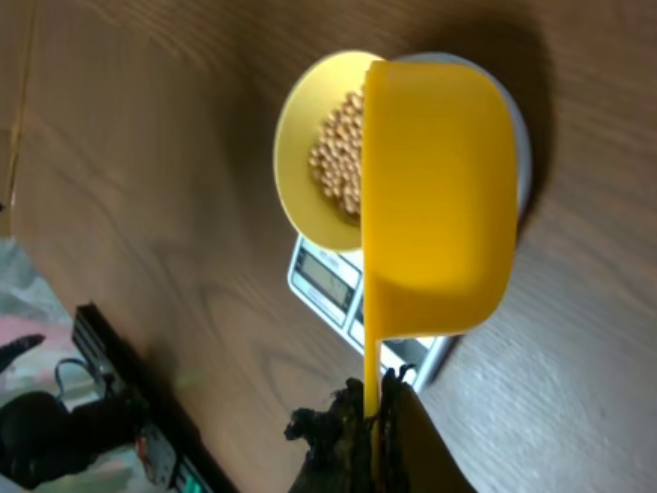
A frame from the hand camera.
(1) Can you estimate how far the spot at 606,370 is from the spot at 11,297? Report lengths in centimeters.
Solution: 111.2 centimeters
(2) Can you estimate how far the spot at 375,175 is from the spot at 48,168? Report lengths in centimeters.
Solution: 85.0 centimeters
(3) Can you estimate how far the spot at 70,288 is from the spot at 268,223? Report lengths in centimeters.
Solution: 47.6 centimeters
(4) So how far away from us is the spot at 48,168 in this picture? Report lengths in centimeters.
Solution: 80.5 centimeters
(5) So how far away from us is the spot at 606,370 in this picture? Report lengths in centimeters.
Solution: 27.4 centimeters
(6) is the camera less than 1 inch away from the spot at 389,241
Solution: No
